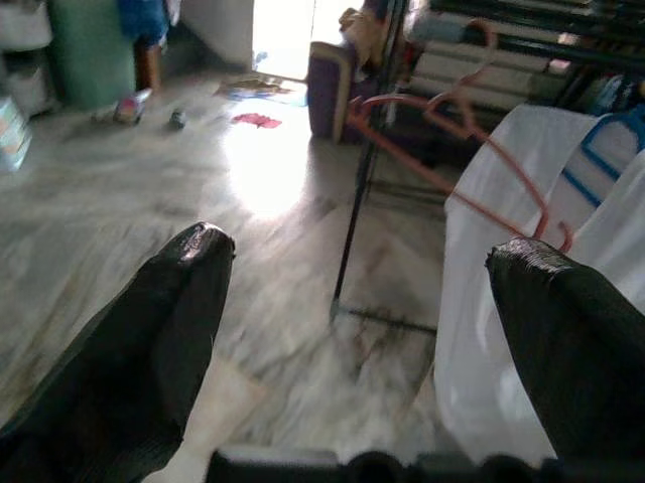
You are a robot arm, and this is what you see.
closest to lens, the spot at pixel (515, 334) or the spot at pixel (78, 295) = spot at pixel (515, 334)
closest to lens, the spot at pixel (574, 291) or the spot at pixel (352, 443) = spot at pixel (574, 291)
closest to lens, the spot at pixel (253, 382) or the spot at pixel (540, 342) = spot at pixel (540, 342)
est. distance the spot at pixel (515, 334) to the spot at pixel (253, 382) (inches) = 34.6
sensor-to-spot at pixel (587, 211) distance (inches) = 19.3
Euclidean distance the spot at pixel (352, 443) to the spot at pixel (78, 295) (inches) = 29.4
